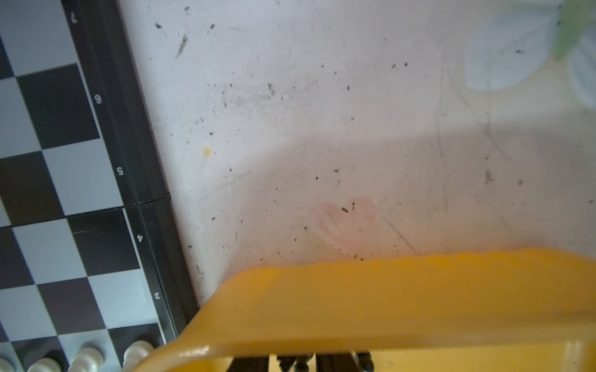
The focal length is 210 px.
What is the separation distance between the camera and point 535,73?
0.10 metres

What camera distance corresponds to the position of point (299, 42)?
0.343ft

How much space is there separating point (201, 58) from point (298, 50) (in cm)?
5.0

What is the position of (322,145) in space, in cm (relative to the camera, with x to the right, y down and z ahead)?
(1.7, -2.6, 11.3)

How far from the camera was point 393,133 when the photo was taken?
0.11 metres

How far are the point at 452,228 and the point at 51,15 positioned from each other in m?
0.22

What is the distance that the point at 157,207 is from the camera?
111 millimetres

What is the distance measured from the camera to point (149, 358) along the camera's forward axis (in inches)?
2.48

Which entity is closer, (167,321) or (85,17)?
(85,17)

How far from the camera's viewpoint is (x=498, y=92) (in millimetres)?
105

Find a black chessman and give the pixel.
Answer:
(298, 363)

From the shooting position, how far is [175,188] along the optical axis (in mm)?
121

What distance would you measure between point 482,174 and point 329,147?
0.273 ft

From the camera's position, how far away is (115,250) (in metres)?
0.11

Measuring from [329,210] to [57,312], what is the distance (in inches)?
6.58

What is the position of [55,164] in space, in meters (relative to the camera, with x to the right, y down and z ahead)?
(-0.119, -0.015, 0.105)
